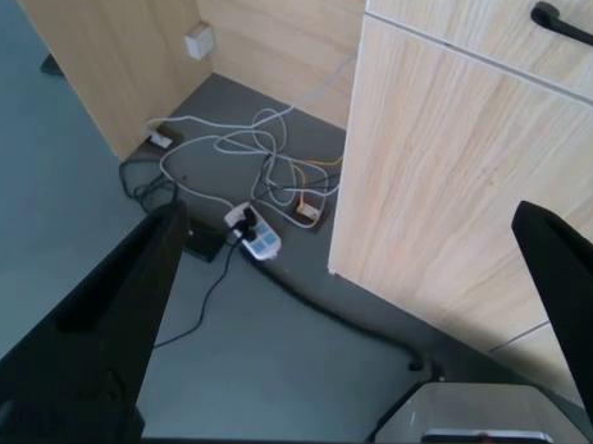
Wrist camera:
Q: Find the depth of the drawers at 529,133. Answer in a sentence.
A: The photo places the drawers at 529,133 at a depth of 46 cm.
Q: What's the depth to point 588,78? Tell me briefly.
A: Along the camera's viewing axis, point 588,78 is 38 cm out.
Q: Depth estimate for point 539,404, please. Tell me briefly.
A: Point 539,404 appears at a camera distance of 77 cm.
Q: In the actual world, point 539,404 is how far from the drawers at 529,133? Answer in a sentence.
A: The distance from point 539,404 to the drawers at 529,133 is 58 cm.
